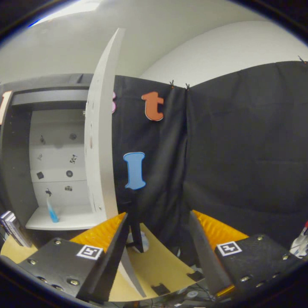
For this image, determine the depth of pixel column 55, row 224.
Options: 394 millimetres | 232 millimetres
394 millimetres
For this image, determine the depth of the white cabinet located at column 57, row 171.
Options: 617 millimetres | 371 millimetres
617 millimetres
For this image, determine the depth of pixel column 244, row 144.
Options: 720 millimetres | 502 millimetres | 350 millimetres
720 millimetres
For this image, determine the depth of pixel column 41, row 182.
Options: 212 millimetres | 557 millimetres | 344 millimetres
557 millimetres
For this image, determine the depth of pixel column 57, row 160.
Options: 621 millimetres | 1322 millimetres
621 millimetres
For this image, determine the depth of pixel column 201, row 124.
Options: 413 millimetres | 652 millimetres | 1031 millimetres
1031 millimetres
